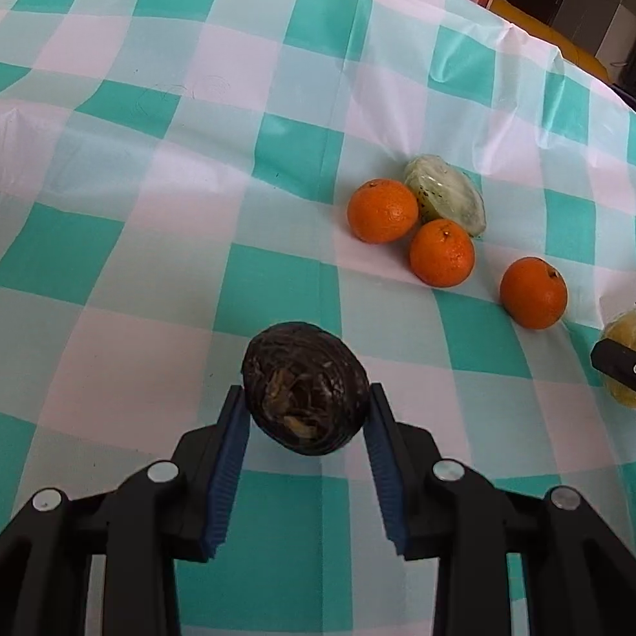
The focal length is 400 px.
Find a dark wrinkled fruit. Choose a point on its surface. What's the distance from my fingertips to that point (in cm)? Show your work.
Where the fingertips would meet: at (307, 403), depth ≈ 13.1 cm
Dark wrinkled fruit: at (305, 388), depth ≈ 10.7 cm
Ahead = object depth - fingertip depth = 10.7 - 13.1 = -2.4 cm
Right of the fingertips ≈ -0.1 cm
Down from the fingertips ≈ -1.0 cm
Total distance = sqrt(ahead^2 + right^2 + down^2) = sqrt((-2.4)^2 + (-0.1)^2 + (-1.0)^2) = 2.6 cm
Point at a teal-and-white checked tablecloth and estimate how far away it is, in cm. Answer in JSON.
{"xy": [51, 211], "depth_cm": 17.9}
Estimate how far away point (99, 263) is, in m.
0.17
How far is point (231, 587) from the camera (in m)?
0.10
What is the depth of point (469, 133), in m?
0.27
